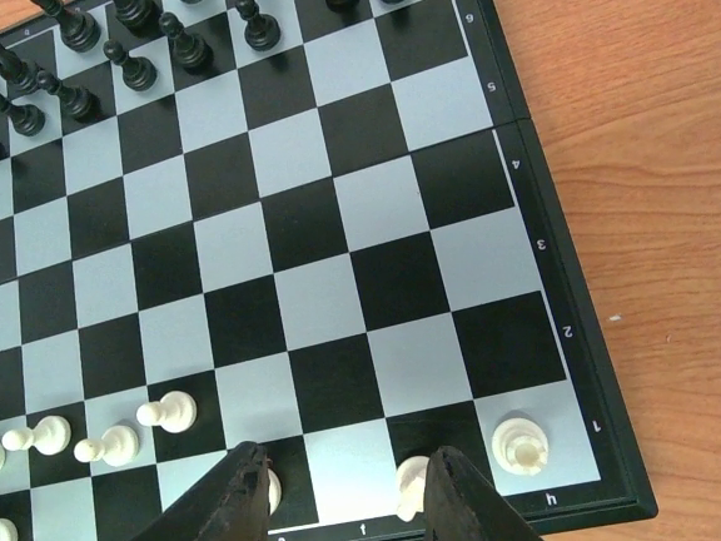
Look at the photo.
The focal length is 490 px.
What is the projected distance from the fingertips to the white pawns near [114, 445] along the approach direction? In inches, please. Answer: 2.8 inches
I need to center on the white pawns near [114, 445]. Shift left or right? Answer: Left
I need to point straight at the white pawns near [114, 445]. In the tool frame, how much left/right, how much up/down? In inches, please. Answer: 3.6 inches to the left / 2.6 inches down
